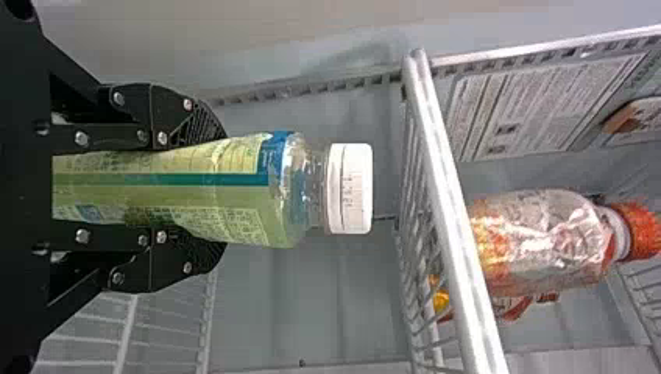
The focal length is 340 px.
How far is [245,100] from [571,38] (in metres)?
0.244

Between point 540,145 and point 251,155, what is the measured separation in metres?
0.336

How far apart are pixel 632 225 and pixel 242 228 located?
0.230 m

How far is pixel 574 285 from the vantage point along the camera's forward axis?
20.5 centimetres

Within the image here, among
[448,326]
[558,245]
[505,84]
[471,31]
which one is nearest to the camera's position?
[558,245]

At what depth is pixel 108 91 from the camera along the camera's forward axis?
0.115 meters

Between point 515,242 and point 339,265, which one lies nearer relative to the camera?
point 515,242

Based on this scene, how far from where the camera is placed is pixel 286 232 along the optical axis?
0.453 ft

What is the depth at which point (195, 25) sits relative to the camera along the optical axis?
214 mm

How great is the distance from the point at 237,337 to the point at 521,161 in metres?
0.441

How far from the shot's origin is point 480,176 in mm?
409

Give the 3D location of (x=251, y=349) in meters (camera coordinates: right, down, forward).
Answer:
(-0.118, 0.232, 0.475)

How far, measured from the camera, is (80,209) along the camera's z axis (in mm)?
153

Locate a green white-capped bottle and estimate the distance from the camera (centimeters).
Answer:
[234, 187], 13.4 centimeters

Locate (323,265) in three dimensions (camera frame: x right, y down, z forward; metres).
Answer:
(-0.019, 0.122, 0.514)

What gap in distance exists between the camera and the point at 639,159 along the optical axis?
393mm

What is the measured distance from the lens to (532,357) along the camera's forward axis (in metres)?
0.411

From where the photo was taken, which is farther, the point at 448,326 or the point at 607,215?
the point at 448,326
